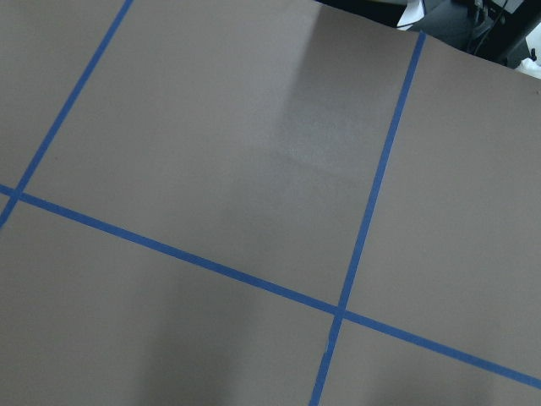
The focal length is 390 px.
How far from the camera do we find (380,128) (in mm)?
511

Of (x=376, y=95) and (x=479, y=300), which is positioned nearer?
(x=479, y=300)

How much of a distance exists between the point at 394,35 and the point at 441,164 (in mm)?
197

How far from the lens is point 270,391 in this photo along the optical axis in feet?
1.37

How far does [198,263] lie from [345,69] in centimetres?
32.2

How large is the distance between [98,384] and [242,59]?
0.42 metres

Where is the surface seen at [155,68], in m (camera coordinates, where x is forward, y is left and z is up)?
(0.513, 0.152, 0.174)

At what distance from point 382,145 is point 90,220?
1.214 feet

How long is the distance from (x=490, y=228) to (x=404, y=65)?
24.4 cm

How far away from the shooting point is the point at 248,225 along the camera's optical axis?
1.526ft

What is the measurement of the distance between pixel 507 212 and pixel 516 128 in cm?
12.2

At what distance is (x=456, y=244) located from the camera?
477 mm

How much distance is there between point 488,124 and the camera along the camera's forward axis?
1.718 ft

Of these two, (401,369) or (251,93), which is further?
(251,93)

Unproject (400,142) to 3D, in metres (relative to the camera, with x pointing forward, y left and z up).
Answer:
(0.507, -0.167, 0.077)

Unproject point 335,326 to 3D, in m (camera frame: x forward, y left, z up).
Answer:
(0.441, -0.072, -0.140)

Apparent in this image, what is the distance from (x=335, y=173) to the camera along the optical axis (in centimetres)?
49.0

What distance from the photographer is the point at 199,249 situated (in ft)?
1.49

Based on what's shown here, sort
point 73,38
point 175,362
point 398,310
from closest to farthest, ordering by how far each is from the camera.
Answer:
point 175,362 < point 398,310 < point 73,38

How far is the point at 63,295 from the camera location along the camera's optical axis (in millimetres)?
429

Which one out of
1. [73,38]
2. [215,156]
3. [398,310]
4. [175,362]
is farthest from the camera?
[73,38]

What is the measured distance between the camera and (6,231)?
17.48 inches
